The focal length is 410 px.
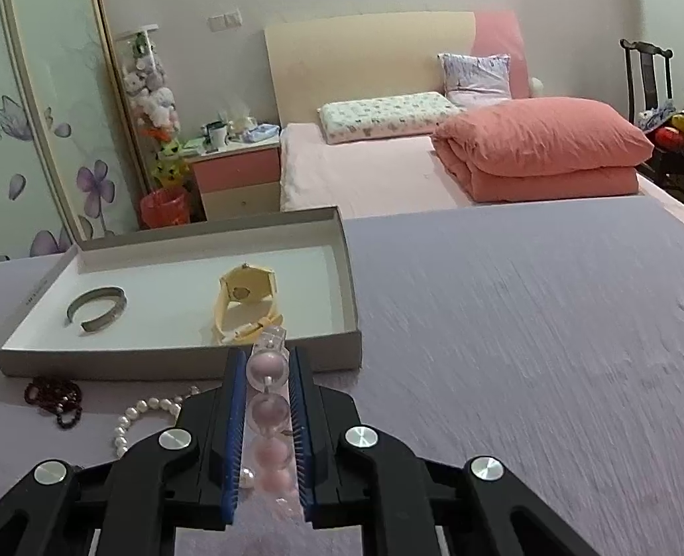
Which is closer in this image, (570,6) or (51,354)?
(51,354)

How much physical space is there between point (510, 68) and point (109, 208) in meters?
2.34

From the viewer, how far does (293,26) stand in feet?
6.08

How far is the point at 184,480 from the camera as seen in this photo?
65 mm

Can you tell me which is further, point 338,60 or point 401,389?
point 338,60

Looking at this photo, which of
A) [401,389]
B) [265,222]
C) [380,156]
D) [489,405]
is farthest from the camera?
[380,156]

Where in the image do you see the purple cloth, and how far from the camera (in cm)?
(534, 357), 27.6 cm

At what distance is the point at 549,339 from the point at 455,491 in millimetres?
262

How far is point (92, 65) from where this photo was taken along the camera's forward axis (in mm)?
1616

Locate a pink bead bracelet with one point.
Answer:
(267, 410)

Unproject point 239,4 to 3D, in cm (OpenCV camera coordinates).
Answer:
(-49.0, -146.7, 179.0)

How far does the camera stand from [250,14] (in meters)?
1.83

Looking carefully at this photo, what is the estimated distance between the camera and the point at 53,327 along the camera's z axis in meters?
0.34

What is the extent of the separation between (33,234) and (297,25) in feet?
5.38

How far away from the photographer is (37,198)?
1.24 m

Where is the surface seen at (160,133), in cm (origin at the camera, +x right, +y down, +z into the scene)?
(-95.1, -77.6, 193.8)

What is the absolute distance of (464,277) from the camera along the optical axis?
14.44 inches

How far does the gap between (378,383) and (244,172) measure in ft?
6.08

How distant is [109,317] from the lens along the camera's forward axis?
342 millimetres
